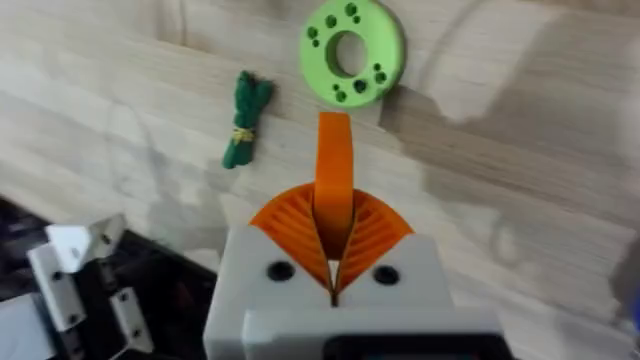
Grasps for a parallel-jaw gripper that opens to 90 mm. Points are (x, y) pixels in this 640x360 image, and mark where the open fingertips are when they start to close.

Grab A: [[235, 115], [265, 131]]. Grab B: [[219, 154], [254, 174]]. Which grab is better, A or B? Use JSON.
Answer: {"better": "A", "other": "off_balance"}

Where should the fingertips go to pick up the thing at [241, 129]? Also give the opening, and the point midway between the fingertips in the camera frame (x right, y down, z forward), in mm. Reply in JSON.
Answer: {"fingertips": [[232, 121], [273, 120]], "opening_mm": 52, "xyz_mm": [-75, -55, 377]}

